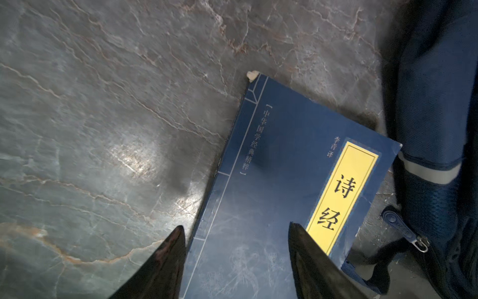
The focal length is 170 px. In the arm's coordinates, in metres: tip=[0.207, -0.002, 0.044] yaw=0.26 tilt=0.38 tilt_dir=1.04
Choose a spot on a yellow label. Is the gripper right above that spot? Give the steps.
Yellow label: at (356, 162)
Spot straight below the gripper: (225, 209)
Error right in the image ≈ 0.103 m
Error up in the image ≈ 0.027 m
Image right, in the arm's axes = (cos(yaw), sin(yaw)) = (cos(0.26), sin(0.26)) = (0.966, 0.257)
Image up, in the arm's axes = (-sin(yaw), cos(yaw)) = (-0.257, 0.966)
Move = error right × image right + error up × image up = 0.103 × (0.966, 0.257) + 0.027 × (-0.257, 0.966) = (0.093, 0.053) m
New position = tip + move = (0.207, -0.002) + (0.093, 0.053) = (0.300, 0.051) m
Distance to move = √(0.093² + 0.053²) = 0.107 m
Lined up (within 0.02 m)? 0.107 ≥ 0.02, so no
